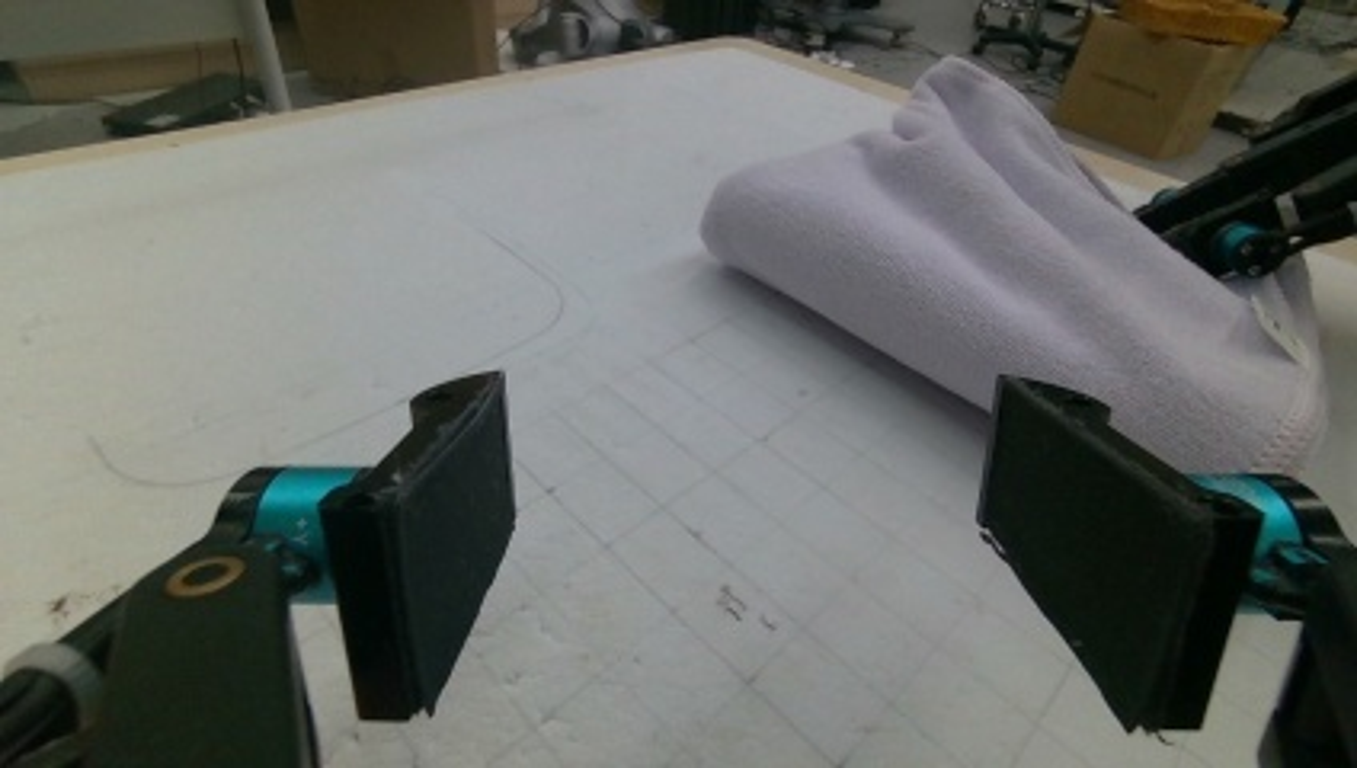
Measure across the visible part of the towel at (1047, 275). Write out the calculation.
Physical size ≈ 17.3 cm
Edges: (822, 148), (1320, 430)
Size in the image = sqrt((1320 - 822)^2 + (430 - 148)^2) = 572 px
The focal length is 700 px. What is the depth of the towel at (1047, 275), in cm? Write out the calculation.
Distance from the camera = focal length * physical size / size in the image = 700 * 17.3 / 572 = 21.2 cm
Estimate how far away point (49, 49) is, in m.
1.445
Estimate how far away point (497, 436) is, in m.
0.094
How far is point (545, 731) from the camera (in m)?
0.139
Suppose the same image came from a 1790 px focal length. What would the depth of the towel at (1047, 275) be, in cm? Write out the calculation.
Distance from the camera = focal length * physical size / size in the image = 1790 * 17.3 / 572 = 54.1 cm
